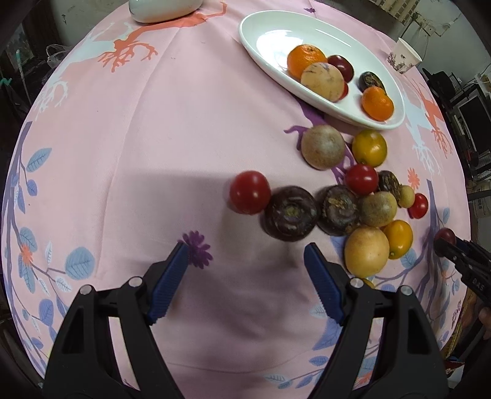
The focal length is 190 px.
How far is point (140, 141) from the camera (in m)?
0.140
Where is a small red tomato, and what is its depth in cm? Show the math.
Position in the image: (249, 189)
Opposite edges: (250, 170), (250, 214)
Apparent size = 214 − 170 = 44 px
Actual size ≈ 3.0 cm
Distance from the camera = focal length × actual size / apparent size = 190 × 3.0 / 44 = 13.0 cm
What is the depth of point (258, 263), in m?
0.135
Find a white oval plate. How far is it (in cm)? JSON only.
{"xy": [270, 35], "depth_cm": 19.6}
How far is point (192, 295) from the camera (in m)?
0.121
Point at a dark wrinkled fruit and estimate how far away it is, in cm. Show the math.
Position in the image: (292, 212)
Opposite edges: (279, 239), (304, 189)
Apparent size = √((304 − 279)² + (239 − 189)²) = 56 px
Actual size ≈ 4.1 cm
Distance from the camera = focal length × actual size / apparent size = 190 × 4.1 / 56 = 13.9 cm
